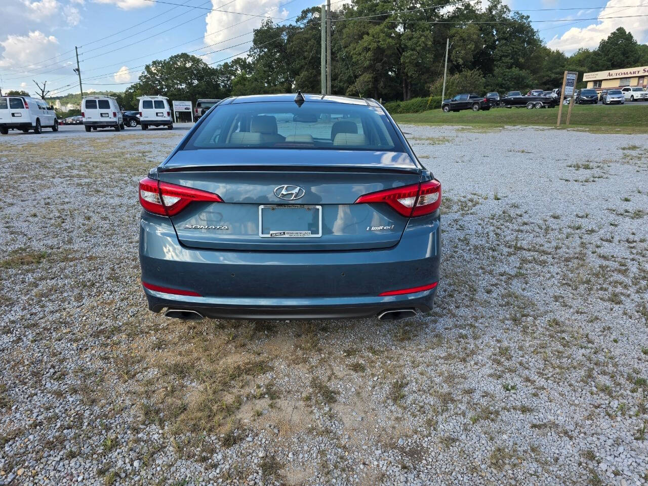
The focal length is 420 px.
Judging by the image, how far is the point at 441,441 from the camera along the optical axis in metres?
2.00

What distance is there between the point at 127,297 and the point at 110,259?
1.03 metres

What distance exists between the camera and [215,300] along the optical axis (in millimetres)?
2295

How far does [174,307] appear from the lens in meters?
2.37

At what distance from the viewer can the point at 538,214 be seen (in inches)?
222

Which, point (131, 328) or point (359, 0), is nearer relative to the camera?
point (131, 328)

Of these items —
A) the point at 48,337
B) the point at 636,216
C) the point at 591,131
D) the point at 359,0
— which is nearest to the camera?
the point at 48,337

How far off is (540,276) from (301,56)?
77169 mm

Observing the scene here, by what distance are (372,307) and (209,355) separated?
112 centimetres

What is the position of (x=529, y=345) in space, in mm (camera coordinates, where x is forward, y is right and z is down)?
(2781, 1371, 681)

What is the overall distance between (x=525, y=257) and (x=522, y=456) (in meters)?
2.76

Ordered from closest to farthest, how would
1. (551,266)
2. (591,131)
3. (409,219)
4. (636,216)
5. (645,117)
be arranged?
1. (409,219)
2. (551,266)
3. (636,216)
4. (591,131)
5. (645,117)

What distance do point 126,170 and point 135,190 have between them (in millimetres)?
2642

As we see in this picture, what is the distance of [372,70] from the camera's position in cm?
6191

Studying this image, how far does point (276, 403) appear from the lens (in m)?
2.25

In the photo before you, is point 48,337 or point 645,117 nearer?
point 48,337

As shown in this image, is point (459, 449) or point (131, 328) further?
point (131, 328)

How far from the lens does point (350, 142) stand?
278cm

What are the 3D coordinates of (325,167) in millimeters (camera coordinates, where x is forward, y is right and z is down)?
(2205, 7, -398)

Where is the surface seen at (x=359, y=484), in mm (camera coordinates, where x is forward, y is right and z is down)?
(1786, 151, 1035)

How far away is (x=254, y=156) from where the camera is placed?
2.31 meters

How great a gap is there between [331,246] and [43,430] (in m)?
1.68

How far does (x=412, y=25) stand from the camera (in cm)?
6069
